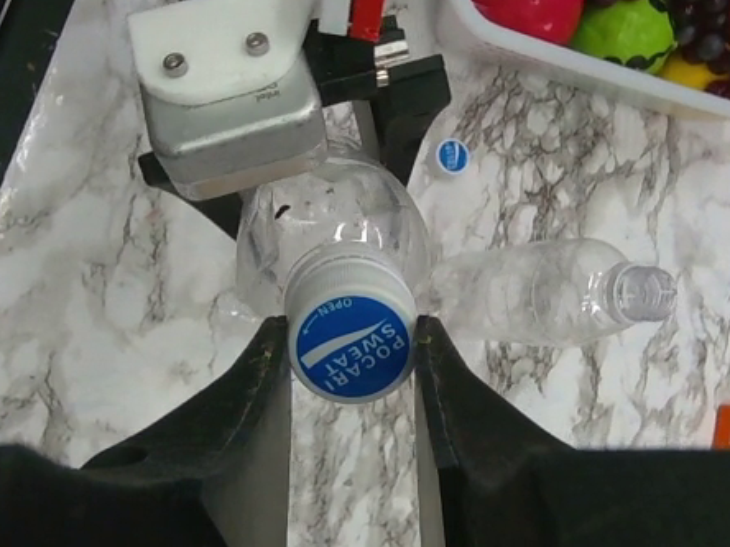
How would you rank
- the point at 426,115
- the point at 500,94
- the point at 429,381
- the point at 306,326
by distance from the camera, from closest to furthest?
1. the point at 429,381
2. the point at 306,326
3. the point at 426,115
4. the point at 500,94

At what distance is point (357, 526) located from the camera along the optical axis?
1.536ft

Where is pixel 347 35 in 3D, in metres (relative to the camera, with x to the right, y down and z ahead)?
(-0.004, -0.056, 0.150)

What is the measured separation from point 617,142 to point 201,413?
0.554 metres

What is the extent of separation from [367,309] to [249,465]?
0.193 feet

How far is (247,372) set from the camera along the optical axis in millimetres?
109

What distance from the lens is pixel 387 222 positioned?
0.601 ft

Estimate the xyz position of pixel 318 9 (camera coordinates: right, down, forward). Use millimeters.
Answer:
(-12, -67, 160)

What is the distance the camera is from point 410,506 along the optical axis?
48.2 cm

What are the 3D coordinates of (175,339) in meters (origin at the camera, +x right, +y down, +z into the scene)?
(-0.126, 0.043, 0.433)

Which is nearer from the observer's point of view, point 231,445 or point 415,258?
point 231,445

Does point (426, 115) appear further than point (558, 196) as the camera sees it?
No

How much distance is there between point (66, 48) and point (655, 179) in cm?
49.2

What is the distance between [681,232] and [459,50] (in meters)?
0.274

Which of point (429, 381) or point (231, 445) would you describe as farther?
point (429, 381)

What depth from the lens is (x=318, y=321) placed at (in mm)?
136

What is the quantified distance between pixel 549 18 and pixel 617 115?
0.158 m

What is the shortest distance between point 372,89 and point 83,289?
0.318 m

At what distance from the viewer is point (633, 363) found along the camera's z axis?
0.559m

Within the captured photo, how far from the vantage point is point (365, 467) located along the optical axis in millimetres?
473

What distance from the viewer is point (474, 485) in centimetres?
4.4

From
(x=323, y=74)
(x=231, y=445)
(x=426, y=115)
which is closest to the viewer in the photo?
(x=231, y=445)

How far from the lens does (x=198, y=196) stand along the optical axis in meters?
0.168
